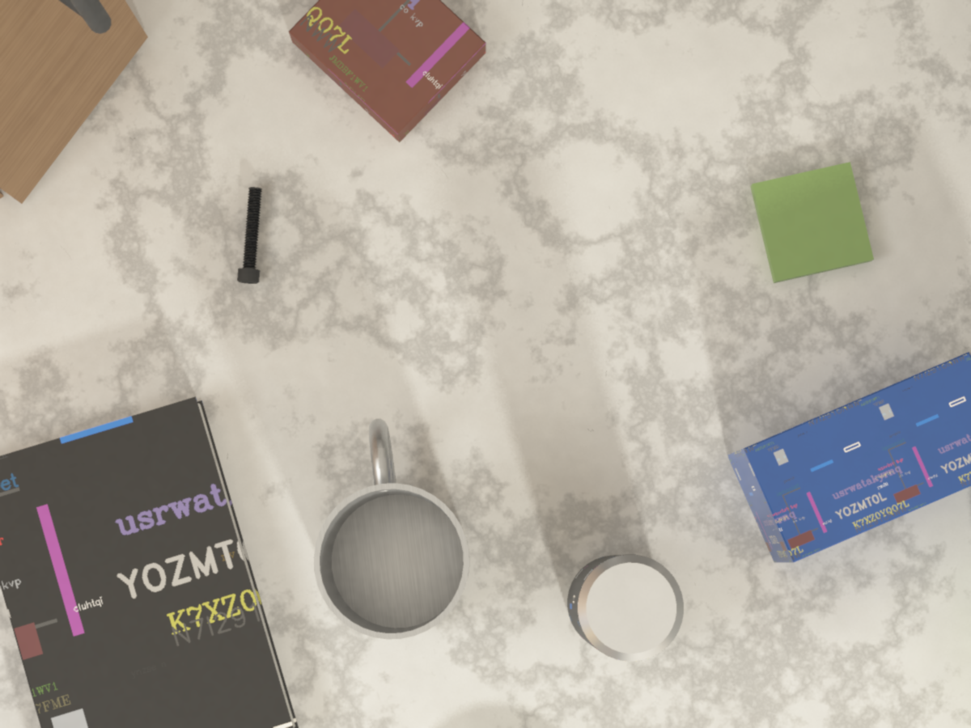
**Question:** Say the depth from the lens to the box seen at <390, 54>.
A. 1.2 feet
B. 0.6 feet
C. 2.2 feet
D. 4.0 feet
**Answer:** D

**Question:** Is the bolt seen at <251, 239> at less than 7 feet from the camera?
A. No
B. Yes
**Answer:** B

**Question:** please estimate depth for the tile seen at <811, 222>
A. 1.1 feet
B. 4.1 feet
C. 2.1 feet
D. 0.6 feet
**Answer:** B

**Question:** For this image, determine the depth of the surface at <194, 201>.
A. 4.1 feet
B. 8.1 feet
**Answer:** A

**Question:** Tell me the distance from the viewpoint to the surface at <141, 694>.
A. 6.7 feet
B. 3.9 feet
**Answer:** B

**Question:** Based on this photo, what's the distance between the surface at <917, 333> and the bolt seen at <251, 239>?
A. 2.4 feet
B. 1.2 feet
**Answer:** B

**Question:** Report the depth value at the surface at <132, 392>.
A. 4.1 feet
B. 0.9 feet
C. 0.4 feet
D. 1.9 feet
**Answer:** A

